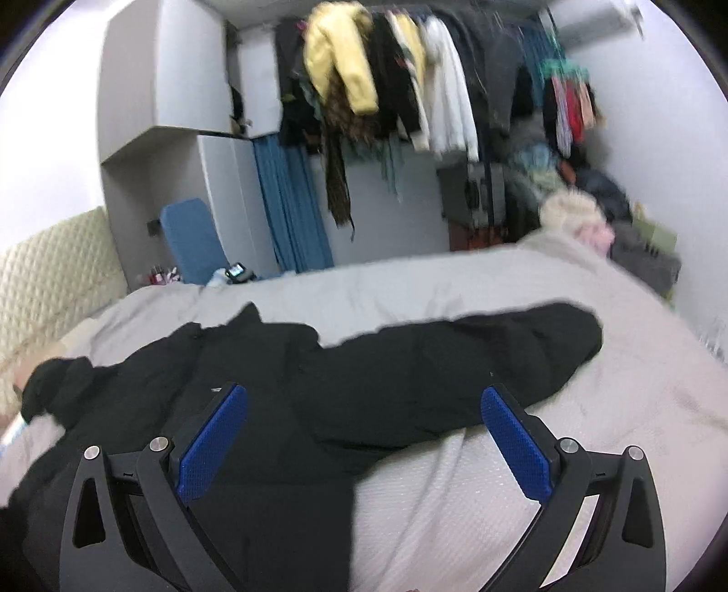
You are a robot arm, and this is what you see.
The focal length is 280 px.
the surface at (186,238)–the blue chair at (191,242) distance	3.6 centimeters.
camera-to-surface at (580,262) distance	58.9 centimeters.
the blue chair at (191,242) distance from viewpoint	109.2 centimeters.
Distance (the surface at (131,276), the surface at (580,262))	187.9 centimeters.
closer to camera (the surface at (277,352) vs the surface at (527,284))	The surface at (277,352).
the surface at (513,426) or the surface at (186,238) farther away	The surface at (186,238).
